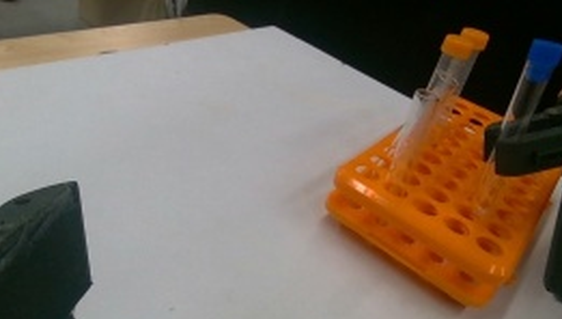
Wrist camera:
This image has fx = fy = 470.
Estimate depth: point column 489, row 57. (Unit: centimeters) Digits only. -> 107.5
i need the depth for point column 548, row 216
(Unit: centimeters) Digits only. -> 42.6
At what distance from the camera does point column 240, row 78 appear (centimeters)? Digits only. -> 51.1
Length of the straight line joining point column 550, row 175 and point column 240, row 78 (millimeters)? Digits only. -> 308
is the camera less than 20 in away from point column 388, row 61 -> Nope.
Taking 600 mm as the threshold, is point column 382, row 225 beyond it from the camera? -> Nope.
